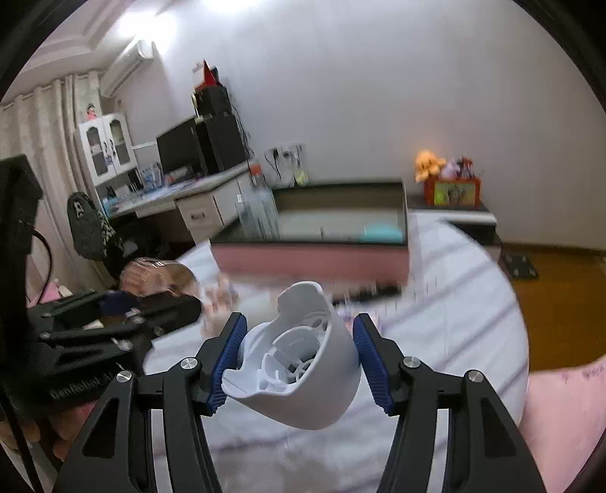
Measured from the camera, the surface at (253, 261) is 12 inches away.
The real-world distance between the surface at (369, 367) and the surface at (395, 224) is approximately 13 inches.
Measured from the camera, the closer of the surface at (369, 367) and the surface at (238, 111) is the surface at (369, 367).
